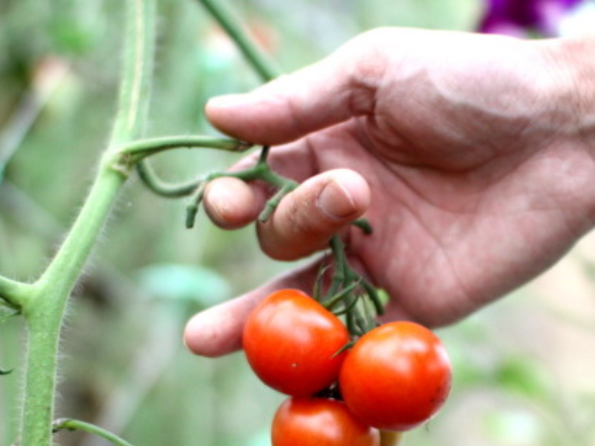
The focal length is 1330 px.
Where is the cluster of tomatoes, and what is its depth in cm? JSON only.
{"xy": [341, 386], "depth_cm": 47.8}
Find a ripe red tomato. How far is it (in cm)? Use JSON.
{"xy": [395, 376], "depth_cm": 45.5}
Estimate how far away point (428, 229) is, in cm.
60.6
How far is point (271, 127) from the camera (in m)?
0.52
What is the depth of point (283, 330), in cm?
47.7
